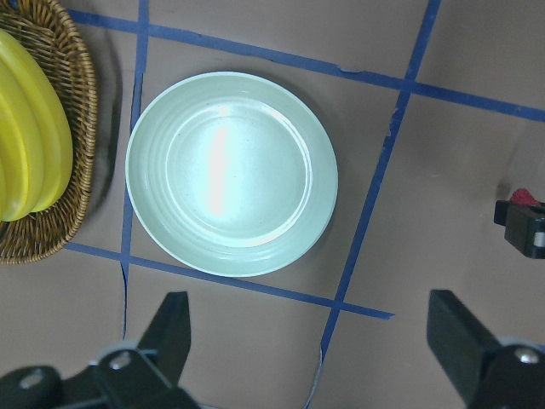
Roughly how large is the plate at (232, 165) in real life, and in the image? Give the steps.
True span ≈ 19.6 cm
Edge pixels: (126, 174), (336, 174)
Span in pixels = 336 − 126 = 210 px
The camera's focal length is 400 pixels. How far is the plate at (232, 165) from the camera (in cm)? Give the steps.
Distance = focal length × true span / span in pixels = 400 × 19.6 / 210 = 37.3 cm
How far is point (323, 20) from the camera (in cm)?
33.7
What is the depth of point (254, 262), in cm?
40.6
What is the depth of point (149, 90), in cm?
37.0
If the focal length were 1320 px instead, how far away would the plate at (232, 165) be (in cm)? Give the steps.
Distance = focal length × true span / span in pixels = 1320 × 19.6 / 210 = 123.2 cm
